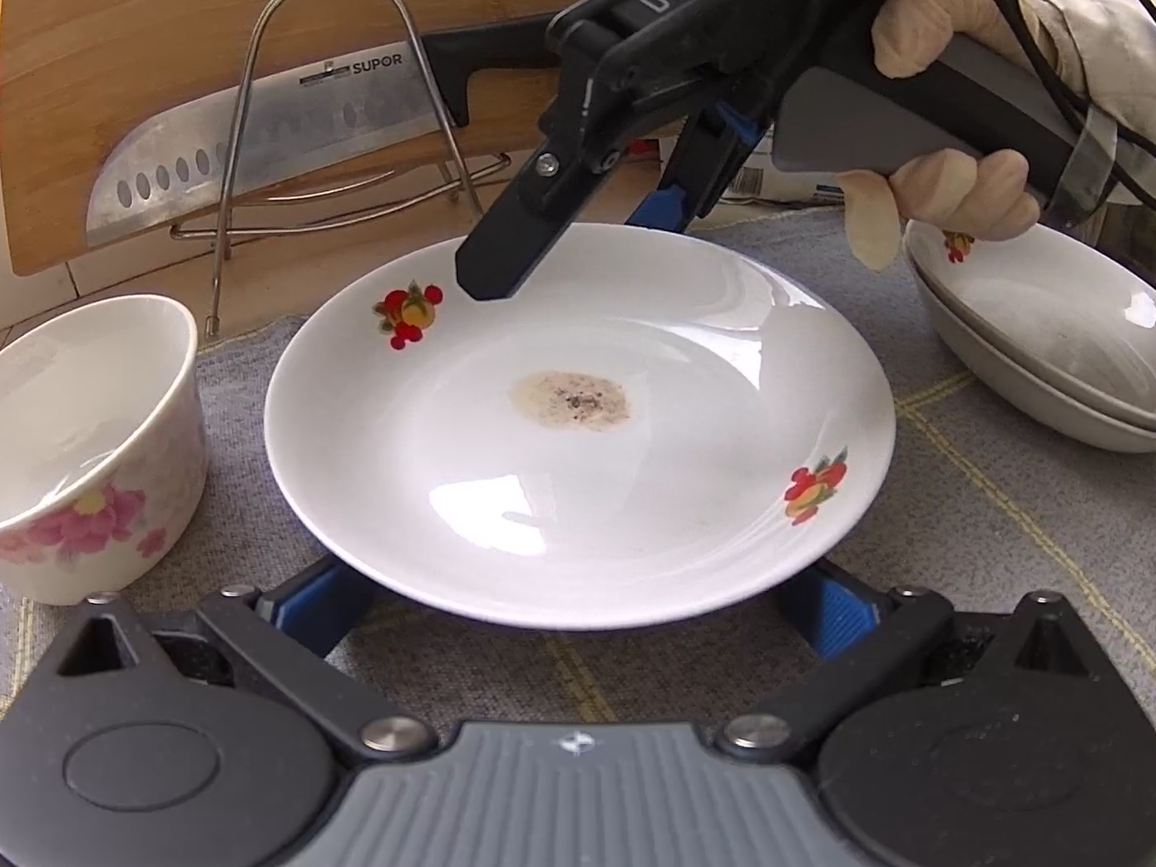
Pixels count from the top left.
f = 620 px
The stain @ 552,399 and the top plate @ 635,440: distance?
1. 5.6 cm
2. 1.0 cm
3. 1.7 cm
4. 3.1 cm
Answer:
4. 3.1 cm
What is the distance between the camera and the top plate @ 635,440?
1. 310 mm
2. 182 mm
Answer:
2. 182 mm
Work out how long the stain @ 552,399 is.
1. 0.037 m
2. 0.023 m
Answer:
1. 0.037 m
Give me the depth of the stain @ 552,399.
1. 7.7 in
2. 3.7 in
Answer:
1. 7.7 in
